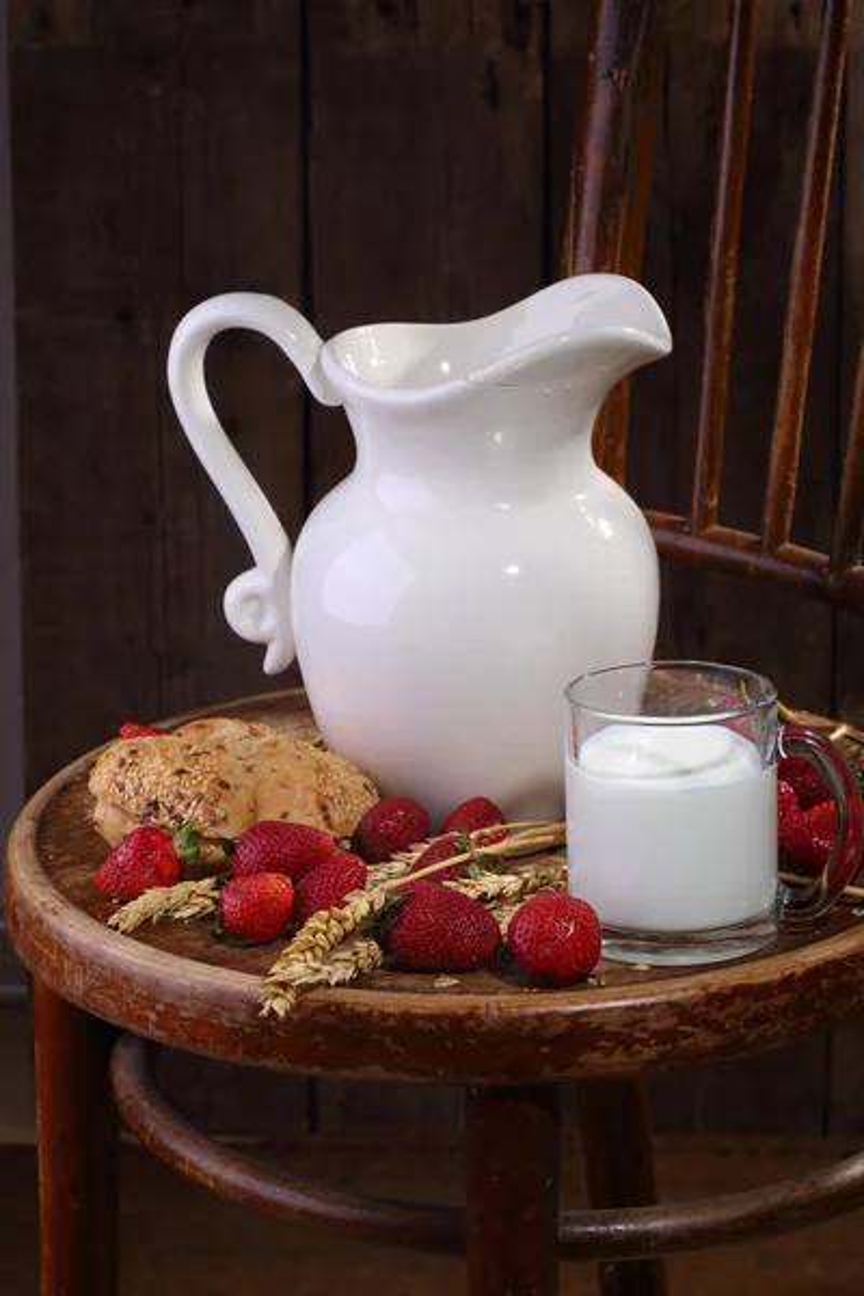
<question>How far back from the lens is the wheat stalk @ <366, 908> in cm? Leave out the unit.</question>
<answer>105.8</answer>
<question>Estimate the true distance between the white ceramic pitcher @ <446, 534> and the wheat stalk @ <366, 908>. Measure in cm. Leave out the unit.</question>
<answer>20.1</answer>
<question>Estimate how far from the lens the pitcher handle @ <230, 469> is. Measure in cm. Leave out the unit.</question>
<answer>129.6</answer>
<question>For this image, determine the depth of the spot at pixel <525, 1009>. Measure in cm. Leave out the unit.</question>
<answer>100.4</answer>
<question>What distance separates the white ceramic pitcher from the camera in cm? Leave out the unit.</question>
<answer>118.8</answer>
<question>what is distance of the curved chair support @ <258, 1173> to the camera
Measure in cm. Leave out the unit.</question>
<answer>112.5</answer>
